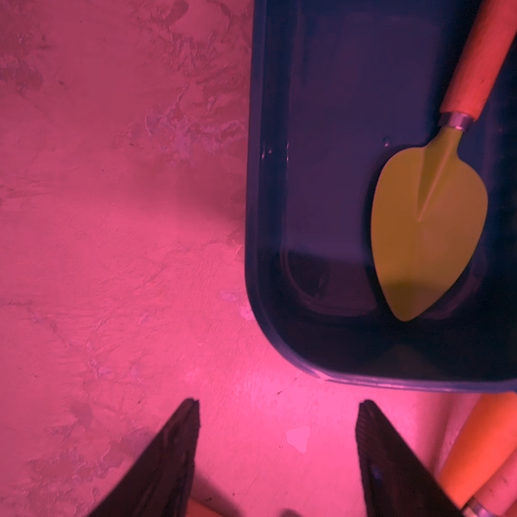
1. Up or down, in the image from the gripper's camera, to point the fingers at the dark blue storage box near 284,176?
up
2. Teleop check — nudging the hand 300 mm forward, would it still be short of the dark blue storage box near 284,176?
no
